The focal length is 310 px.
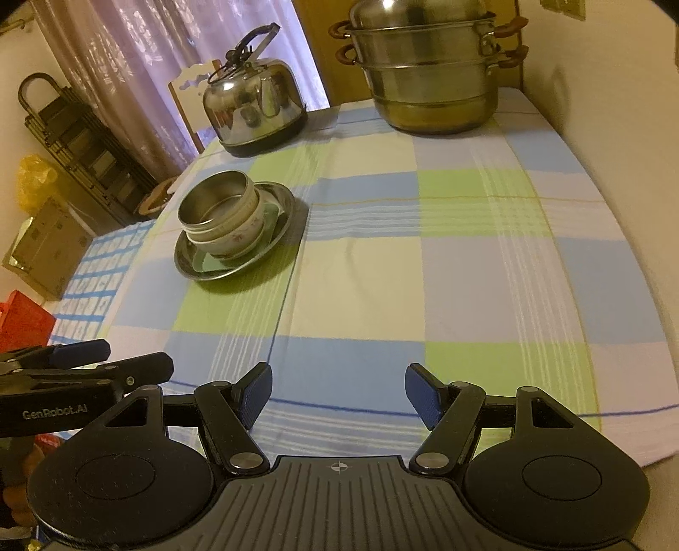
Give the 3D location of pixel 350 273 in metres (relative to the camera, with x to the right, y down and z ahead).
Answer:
(0.016, -0.023, 0.383)

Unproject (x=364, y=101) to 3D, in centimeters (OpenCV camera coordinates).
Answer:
(6.8, -47.3, 68.2)

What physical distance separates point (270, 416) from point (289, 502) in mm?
280

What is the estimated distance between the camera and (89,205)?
1594 millimetres

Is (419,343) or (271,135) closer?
(419,343)

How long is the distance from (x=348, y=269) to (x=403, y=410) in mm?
185

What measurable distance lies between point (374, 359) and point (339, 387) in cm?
4.4

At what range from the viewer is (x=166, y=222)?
0.604 metres

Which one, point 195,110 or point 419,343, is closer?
point 419,343

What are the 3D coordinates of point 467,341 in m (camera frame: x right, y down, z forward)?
(0.127, 0.048, 0.290)

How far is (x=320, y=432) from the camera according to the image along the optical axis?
0.280 metres

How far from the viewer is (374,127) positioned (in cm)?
58.6

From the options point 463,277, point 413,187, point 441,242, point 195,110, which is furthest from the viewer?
point 195,110

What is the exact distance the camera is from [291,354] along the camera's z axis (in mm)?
341

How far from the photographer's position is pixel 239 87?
535mm

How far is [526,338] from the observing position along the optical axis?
270 millimetres

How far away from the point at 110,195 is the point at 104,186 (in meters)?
0.096

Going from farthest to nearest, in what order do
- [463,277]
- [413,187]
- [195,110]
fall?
[195,110]
[413,187]
[463,277]

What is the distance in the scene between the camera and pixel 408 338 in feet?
1.023

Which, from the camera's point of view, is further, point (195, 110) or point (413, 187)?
point (195, 110)

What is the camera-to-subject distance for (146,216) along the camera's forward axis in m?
1.880

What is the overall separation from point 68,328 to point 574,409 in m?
1.592

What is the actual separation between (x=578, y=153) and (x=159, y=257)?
31.00 inches
